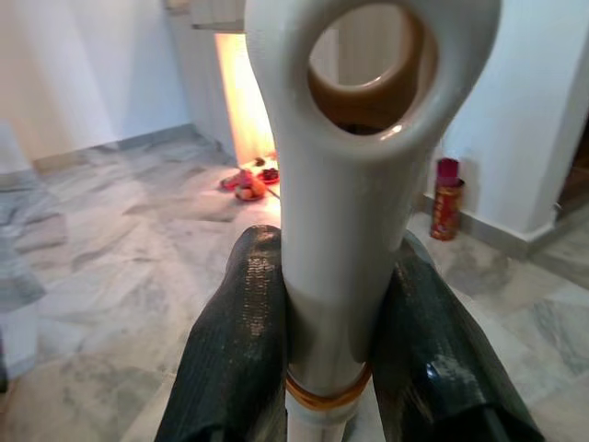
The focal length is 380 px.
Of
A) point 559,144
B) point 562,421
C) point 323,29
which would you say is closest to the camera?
point 323,29

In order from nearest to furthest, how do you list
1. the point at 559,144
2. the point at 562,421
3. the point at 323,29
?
the point at 323,29, the point at 562,421, the point at 559,144

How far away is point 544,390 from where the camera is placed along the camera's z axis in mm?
888

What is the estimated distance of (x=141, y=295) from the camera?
48.97 inches

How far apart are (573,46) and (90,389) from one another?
1.50m

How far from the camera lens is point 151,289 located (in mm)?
1268

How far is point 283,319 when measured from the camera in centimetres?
6.5

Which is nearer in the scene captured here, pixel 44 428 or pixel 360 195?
pixel 360 195

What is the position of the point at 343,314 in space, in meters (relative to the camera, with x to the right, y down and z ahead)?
(0.008, 0.017, 0.067)

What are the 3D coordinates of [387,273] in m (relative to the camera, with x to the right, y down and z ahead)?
(0.016, 0.009, 0.066)

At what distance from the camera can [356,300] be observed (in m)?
0.07

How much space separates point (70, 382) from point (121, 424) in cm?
21.2

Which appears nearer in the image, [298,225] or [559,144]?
[298,225]

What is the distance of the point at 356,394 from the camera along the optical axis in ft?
0.30

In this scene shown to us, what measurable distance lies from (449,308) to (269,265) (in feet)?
0.11

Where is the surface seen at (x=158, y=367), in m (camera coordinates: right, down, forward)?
(-0.371, 0.391, 0.993)

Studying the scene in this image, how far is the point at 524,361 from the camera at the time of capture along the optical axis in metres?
0.95

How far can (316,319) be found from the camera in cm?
6.9

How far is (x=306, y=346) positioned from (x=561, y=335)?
1.19m

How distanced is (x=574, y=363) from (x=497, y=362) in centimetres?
114.3

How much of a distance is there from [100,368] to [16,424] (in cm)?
19.8

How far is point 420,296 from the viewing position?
67 millimetres
